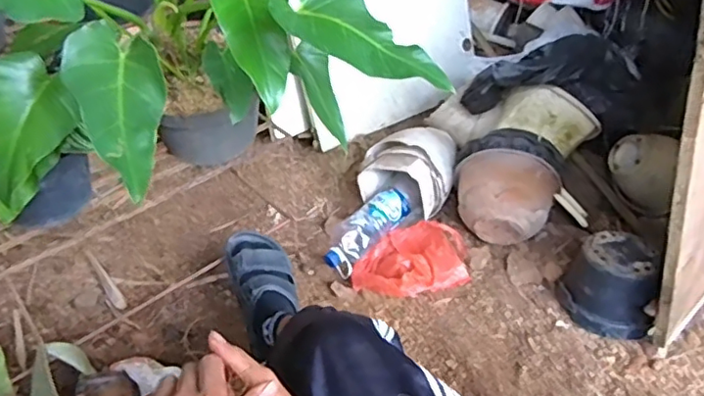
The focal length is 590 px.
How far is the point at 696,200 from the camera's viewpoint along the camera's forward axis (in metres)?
0.872

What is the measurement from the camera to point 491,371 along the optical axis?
3.388ft

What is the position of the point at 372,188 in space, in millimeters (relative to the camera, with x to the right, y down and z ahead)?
(46, -21, 1319)

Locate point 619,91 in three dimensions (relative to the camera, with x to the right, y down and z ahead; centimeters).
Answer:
(55.4, -22.0, 123.4)

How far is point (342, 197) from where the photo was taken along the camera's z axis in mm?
1422

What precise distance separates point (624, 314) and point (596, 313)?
0.145 feet

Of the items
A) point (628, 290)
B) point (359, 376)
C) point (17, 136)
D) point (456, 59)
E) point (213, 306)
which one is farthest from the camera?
point (456, 59)

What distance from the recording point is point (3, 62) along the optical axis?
68.5cm

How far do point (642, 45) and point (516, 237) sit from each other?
0.828 m

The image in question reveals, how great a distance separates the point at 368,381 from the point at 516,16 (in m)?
1.707

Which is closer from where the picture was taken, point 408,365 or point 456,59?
point 408,365

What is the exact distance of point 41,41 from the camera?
2.798 feet

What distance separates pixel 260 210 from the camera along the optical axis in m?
1.411

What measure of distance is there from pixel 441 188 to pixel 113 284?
2.352ft

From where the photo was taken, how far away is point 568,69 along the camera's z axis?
4.093 ft

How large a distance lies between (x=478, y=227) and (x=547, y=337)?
0.907 ft

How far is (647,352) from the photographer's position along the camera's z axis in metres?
1.024

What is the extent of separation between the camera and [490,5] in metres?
1.936

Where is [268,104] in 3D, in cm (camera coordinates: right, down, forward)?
(-9.8, -11.0, 69.7)

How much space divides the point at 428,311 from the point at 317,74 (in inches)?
21.18

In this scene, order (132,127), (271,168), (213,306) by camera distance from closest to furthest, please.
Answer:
(132,127)
(213,306)
(271,168)

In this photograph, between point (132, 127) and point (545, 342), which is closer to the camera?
point (132, 127)

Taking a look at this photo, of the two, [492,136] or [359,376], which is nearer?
[359,376]
